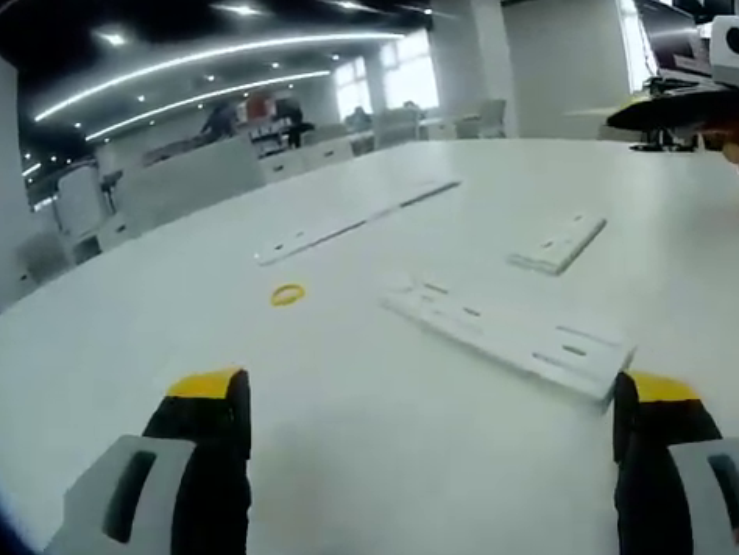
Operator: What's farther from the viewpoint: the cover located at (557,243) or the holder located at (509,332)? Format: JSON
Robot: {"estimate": "cover"}
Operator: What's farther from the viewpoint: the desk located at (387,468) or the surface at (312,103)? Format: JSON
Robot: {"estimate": "surface at (312,103)"}
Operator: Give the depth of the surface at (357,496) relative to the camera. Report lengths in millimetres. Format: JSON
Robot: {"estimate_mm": 116}
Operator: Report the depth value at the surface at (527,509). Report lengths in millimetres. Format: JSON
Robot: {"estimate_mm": 89}
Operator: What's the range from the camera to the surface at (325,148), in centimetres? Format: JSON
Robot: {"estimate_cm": 247.6}
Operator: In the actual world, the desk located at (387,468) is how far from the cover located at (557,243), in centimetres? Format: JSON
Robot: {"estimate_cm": 22.5}
